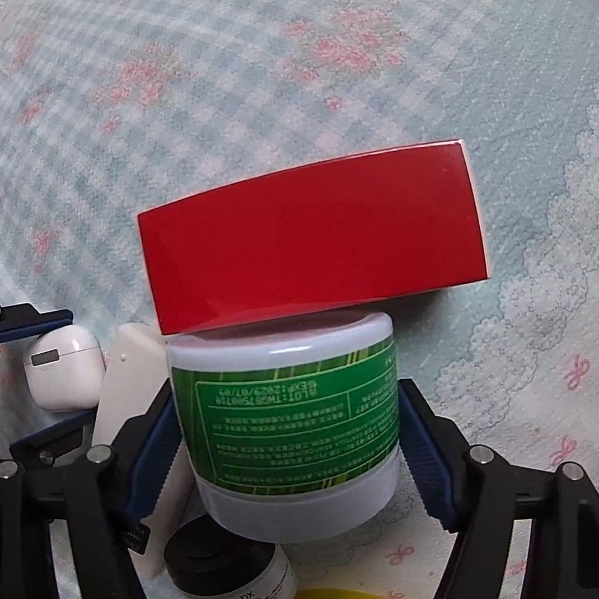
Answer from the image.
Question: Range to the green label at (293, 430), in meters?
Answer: 0.073 meters.

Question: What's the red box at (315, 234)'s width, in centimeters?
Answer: 4.1 centimeters.

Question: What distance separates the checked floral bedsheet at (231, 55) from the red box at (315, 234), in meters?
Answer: 0.107 meters.

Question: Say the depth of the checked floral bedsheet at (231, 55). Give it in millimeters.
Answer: 129 millimeters.

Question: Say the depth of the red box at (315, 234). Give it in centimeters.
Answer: 9.2 centimeters.

